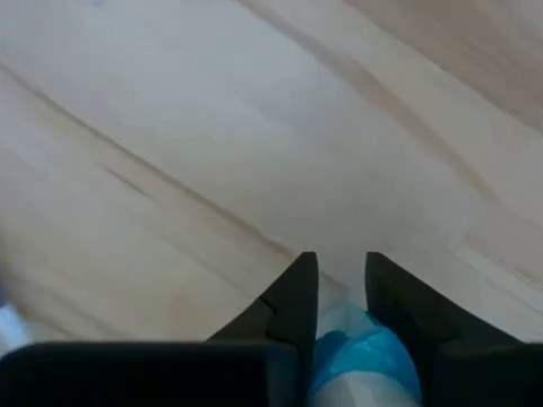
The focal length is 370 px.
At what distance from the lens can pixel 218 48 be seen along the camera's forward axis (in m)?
0.123

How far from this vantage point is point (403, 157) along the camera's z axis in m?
0.121

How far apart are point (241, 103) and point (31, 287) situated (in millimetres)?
102

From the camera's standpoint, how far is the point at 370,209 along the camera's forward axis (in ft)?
0.411

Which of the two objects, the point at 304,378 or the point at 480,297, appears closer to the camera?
the point at 304,378

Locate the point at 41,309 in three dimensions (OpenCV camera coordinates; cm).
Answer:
(-8.4, 3.9, 14.3)

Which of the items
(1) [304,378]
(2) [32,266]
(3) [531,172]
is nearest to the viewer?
(1) [304,378]

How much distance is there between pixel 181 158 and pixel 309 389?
0.087 metres

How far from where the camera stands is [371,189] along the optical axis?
0.124 meters

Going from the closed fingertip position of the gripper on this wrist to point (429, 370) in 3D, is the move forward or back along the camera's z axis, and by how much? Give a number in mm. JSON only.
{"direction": "back", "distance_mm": 48}

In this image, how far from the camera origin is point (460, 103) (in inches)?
4.60

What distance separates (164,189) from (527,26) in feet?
0.435

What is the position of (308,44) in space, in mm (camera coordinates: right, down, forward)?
(12, -52, 119)

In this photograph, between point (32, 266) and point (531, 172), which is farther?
point (32, 266)

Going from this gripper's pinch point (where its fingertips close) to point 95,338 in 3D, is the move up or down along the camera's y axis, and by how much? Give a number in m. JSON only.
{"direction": "down", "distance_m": 0.032}

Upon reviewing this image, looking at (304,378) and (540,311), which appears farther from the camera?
(540,311)

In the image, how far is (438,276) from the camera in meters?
0.126

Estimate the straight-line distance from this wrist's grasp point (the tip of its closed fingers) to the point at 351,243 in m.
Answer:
0.022

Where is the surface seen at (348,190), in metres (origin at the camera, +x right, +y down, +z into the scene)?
(0.027, -0.005, 0.125)

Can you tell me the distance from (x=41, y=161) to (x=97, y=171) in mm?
20

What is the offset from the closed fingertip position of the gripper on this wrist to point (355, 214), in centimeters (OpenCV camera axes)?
(0.8, -1.5, 1.8)

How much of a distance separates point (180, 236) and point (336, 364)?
0.082 meters

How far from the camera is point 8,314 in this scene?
144mm

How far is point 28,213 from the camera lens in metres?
0.138

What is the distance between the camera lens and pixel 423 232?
12.4 centimetres

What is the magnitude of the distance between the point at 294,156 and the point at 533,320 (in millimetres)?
106

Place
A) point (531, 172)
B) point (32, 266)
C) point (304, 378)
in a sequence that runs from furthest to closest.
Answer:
point (32, 266) > point (531, 172) > point (304, 378)
